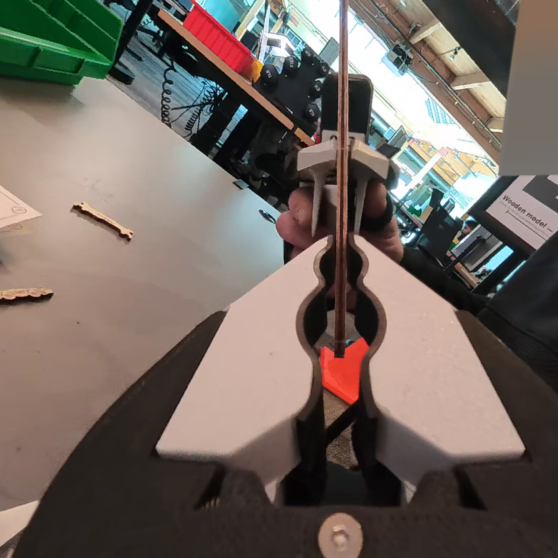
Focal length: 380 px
**What distance is the point at column 123, row 435 from the camera at, in cm?**
7.2 cm

**Between the point at column 248, row 435 and the point at column 102, row 409, which is at greater depth?**
The point at column 102, row 409

**distance from camera to the point at column 249, row 358, in cm?**
8.4 cm

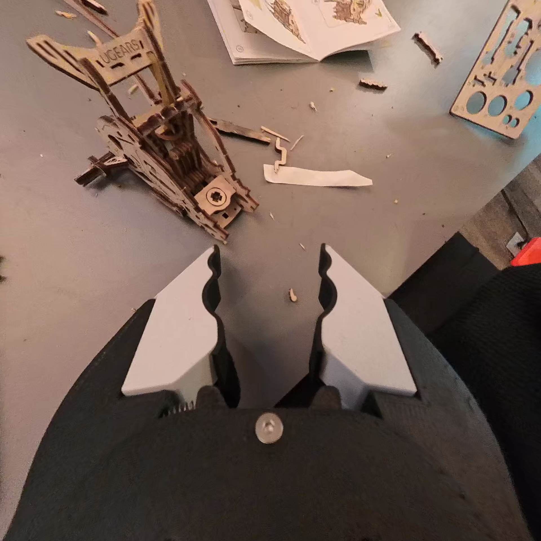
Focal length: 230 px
**What distance is the point at column 504, row 388 from the camera at, in cm?**
14.2 cm

**Between the point at column 531, row 97 and the point at column 82, row 449, which is at greater depth?**
The point at column 531, row 97

**distance from camera to the point at column 273, row 19, in cm?**
19.9 cm

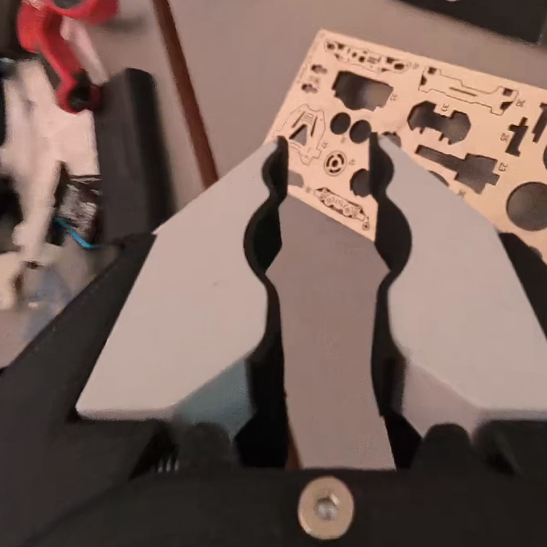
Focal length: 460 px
**What distance is the point at column 87, row 92 from the camera at, in cm?**
35.3 cm

**Between the point at column 448, row 398 and the point at column 65, row 233, which is at greater depth?**
The point at column 65, row 233

**distance from camera to the point at column 431, row 346, in cm?**
7.2 cm

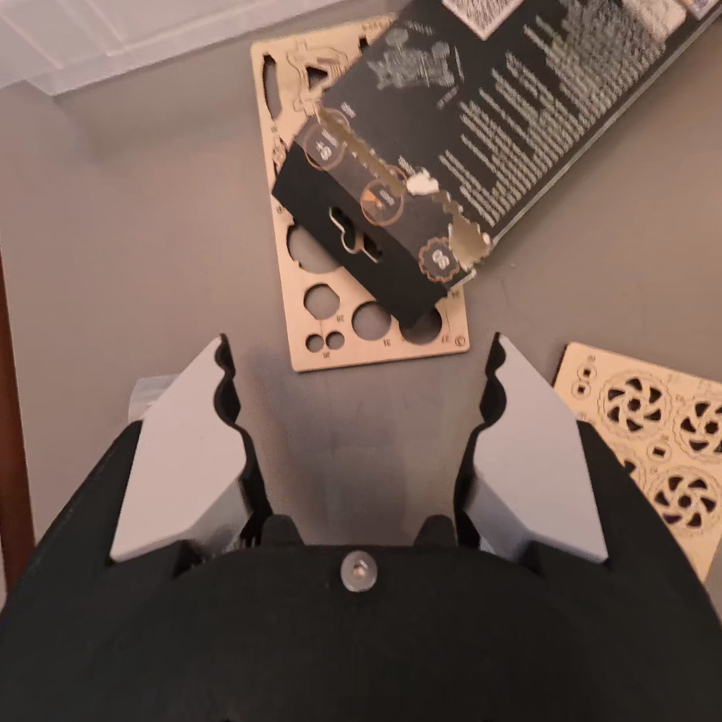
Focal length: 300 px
**What distance is the point at column 21, row 349 from the camera at, in cm?**
16.7 cm

**Between the point at column 217, row 371 and the point at column 529, row 160, which is at greater depth?**
The point at column 529, row 160

**distance from camera to the point at column 289, row 130, in cm?**
15.4 cm

